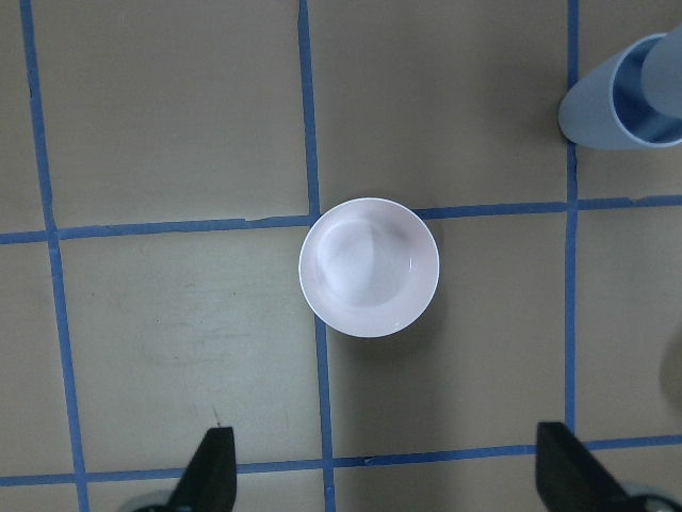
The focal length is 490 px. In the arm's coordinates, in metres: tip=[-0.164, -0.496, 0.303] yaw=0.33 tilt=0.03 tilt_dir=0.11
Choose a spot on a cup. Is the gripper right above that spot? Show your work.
Cup: at (604, 111)
Where the gripper would land: (349, 283)
Gap right in the image ≈ 0.185 m
Gap up in the image ≈ 0.141 m
Image right, in the arm's axes = (cos(yaw), sin(yaw)) = (cos(0.33), sin(0.33)) = (0.946, 0.324)
Image up, in the arm's axes = (-sin(yaw), cos(yaw)) = (-0.324, 0.946)
Move = gap right × image right + gap up × image up = 0.185 × (0.946, 0.324) + 0.141 × (-0.324, 0.946) = (0.129, 0.193) m
Target = tip + move = (-0.164, -0.496) + (0.129, 0.193) = (-0.035, -0.303) m
Distance to move = √(0.129² + 0.193²) = 0.232 m
Lined up (within 0.02 m)? 0.232 ≥ 0.02, so no
